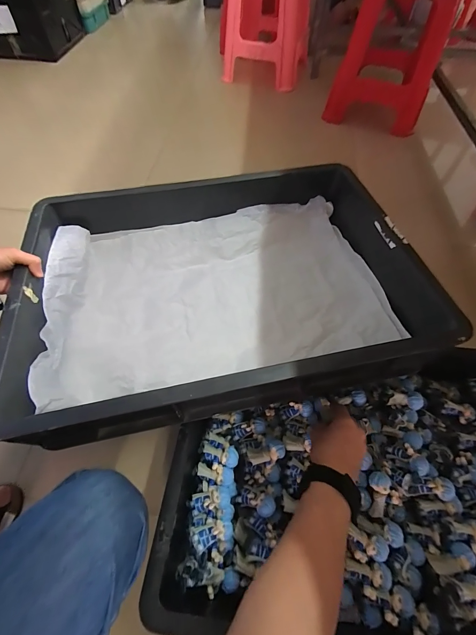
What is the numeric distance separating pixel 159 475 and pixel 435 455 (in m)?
0.519

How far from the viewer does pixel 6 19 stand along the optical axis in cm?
142.6

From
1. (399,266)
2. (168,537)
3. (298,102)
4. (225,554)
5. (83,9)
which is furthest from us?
(83,9)

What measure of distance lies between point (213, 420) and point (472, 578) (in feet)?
1.258

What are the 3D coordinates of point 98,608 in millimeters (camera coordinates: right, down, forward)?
(-133, 274, 290)

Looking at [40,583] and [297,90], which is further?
[297,90]

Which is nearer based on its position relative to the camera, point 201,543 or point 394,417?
point 201,543

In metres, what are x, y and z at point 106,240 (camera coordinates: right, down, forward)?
(-0.274, -0.161, 0.603)

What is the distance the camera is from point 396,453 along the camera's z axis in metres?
0.463

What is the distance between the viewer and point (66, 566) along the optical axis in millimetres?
283

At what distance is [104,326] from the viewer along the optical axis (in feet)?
1.718

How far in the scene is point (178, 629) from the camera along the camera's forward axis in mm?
334

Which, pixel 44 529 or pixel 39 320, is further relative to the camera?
pixel 39 320

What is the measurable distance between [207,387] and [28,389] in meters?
0.235

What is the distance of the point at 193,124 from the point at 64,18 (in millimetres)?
925

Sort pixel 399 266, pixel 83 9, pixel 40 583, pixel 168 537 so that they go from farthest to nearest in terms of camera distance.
1. pixel 83 9
2. pixel 399 266
3. pixel 168 537
4. pixel 40 583

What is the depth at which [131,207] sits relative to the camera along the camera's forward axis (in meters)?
0.561

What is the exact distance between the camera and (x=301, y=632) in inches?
8.47

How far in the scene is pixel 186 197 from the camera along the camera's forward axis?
0.570 metres

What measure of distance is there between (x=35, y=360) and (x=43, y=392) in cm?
5.1

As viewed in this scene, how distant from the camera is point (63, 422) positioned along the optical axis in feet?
1.061

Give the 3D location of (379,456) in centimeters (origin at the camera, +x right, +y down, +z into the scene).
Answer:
(22.0, 21.4, 47.5)

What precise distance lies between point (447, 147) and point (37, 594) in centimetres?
273.1
